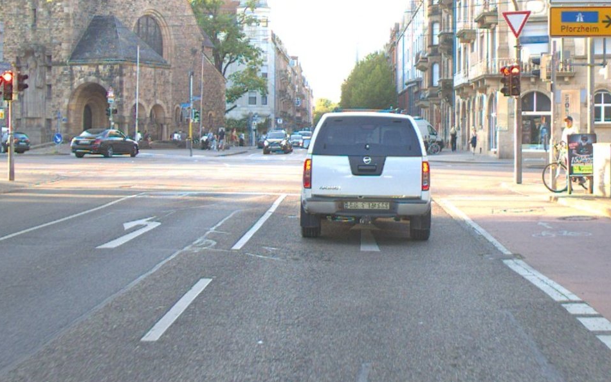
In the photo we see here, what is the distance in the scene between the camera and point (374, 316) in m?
8.54

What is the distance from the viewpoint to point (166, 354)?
7268mm

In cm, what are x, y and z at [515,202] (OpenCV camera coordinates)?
(436, 24, 2139)

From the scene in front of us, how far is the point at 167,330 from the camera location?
26.4 feet

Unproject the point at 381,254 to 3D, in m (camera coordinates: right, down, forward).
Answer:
(0.96, 0.77, 13.19)

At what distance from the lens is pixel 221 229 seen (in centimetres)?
1619

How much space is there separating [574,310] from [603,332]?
3.05 feet

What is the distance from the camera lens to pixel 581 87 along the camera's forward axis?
5771 cm

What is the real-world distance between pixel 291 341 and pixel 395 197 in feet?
22.0

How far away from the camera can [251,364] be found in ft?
22.7

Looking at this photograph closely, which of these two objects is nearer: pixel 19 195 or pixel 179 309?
pixel 179 309

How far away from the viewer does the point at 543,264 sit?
1217 cm

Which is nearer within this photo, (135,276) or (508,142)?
(135,276)

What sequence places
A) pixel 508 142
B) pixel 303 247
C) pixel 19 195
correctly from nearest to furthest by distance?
pixel 303 247, pixel 19 195, pixel 508 142

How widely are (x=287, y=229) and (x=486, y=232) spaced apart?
3092mm

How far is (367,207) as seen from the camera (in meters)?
14.1

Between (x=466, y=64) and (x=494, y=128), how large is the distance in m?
12.1

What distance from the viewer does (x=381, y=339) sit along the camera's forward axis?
25.2 feet

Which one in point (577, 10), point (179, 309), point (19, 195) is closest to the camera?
point (179, 309)

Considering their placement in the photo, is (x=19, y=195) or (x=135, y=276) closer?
(x=135, y=276)

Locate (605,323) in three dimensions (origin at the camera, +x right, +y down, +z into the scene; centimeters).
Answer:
(241, 102, 825)

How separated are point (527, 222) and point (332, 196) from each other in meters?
4.44

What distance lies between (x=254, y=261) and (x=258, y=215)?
6241mm
